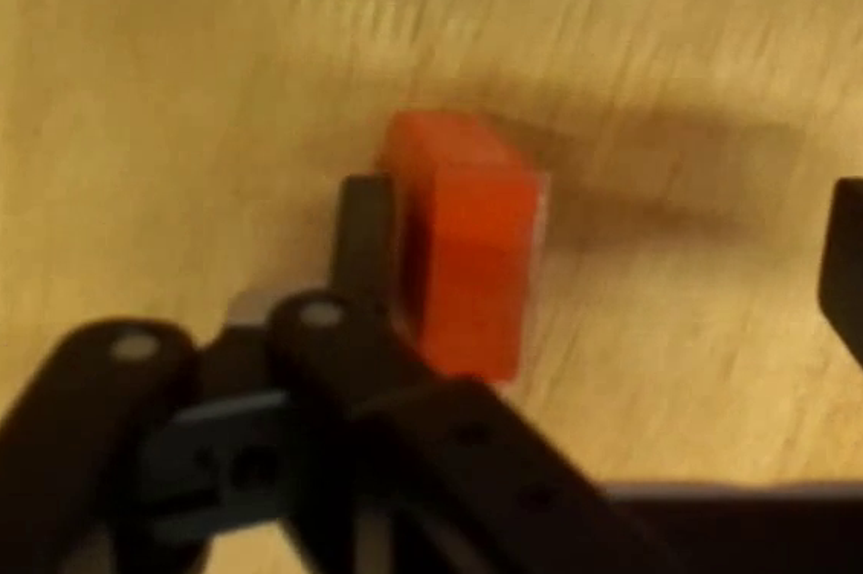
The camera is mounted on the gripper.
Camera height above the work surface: 163 mm.
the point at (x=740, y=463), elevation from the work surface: 0 mm.
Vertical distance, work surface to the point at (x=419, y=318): 37 mm.
